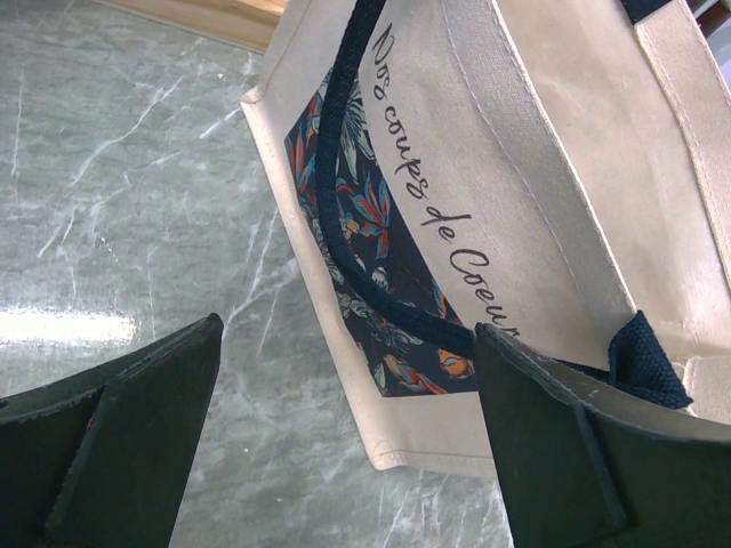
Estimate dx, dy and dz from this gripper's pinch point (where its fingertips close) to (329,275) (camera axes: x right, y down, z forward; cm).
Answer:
(-2.3, -1.9, 22.4)

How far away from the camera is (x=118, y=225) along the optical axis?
1.060 ft

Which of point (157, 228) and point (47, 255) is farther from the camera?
point (157, 228)

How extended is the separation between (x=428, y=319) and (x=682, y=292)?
17.1 cm

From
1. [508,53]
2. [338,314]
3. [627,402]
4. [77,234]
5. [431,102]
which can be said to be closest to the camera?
[627,402]

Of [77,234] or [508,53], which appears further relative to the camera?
[77,234]

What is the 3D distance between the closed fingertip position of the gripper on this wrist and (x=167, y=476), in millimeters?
66

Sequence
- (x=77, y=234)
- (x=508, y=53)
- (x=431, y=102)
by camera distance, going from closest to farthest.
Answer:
(x=508, y=53) → (x=431, y=102) → (x=77, y=234)

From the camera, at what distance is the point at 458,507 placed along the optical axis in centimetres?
39.6

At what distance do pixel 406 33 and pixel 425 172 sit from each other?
6.4 centimetres

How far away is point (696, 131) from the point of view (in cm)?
27.5

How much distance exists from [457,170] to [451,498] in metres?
0.315

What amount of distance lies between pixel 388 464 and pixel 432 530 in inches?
2.92

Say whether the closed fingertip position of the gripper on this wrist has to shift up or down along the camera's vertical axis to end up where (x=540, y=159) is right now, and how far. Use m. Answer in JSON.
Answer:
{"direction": "up", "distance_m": 0.061}

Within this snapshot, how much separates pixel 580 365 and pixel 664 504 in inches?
5.08

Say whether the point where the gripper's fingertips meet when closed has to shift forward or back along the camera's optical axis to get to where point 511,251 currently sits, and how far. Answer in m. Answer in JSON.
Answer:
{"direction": "forward", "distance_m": 0.048}

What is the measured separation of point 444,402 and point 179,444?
21.1cm

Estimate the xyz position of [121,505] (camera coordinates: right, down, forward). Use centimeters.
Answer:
(-5.0, 4.7, 9.0)

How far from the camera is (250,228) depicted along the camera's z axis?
370 mm

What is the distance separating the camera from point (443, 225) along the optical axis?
22.1 centimetres

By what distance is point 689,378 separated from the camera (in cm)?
20.7

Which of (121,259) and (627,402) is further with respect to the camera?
(121,259)

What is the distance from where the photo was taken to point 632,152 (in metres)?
0.303

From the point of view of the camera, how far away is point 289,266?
1.239 ft

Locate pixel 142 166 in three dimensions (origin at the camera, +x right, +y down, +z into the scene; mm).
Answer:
(-171, -85, 342)

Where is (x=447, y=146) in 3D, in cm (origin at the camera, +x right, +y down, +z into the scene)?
(3.7, -5.8, 19.9)

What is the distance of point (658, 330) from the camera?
277mm
